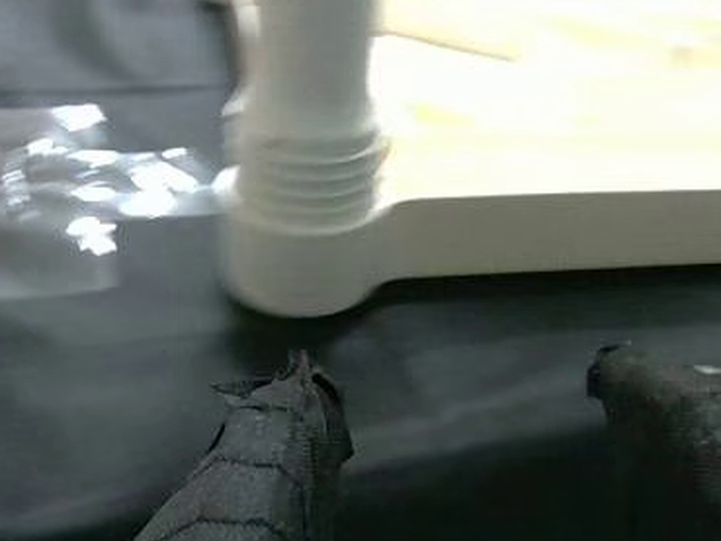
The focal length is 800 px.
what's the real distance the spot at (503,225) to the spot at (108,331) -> 123 mm
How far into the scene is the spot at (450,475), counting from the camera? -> 201 mm
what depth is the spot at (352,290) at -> 247 mm
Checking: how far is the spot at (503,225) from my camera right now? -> 250 mm
